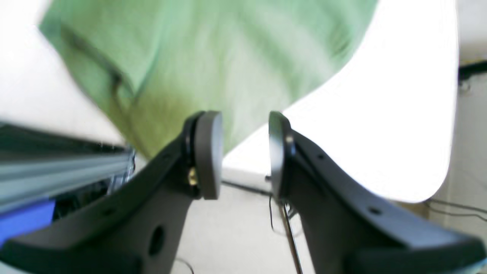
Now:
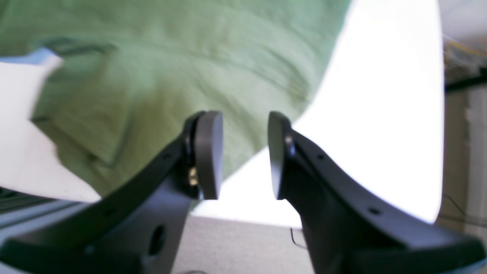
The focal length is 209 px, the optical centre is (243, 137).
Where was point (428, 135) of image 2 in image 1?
[448, 103]
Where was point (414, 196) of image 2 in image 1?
[431, 161]
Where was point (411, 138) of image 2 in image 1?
[435, 104]
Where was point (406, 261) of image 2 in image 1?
on the gripper
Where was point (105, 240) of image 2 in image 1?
on the gripper
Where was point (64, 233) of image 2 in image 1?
on the gripper
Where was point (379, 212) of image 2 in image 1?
on the gripper
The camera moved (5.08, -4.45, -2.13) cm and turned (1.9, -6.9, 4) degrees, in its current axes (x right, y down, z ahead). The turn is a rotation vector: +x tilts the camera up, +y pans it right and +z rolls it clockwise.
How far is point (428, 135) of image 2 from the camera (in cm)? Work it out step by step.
In image 1: (448, 103)
Lens distortion: small
With the camera's turn undone = (448, 103) rotated by (-1.9, 6.9, -4) degrees = (499, 89)
Disparity in x = 499 − 428 = 71 px
Pixels from centre = 499 − 243 = 256 px
Depth = (focal length × move right − pixels from centre × move ahead) / disparity = (209 × 5.08 − 256 × (-2.13)) / 71 = (1061.72 − (-545.28)) / 71 = 1607 / 71 = 22.6 cm
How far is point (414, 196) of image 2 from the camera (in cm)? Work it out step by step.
In image 1: (431, 161)
Lens distortion: small
With the camera's turn undone = (431, 161) rotated by (-1.9, 6.9, -4) degrees = (485, 156)
Disparity in x = 485 − 414 = 71 px
Pixels from centre = 485 − 243 = 242 px
Depth = (focal length × move right − pixels from centre × move ahead) / disparity = (209 × 5.08 − 242 × (-2.13)) / 71 = (1061.72 − (-515.46)) / 71 = 1577.18 / 71 = 22.2 cm
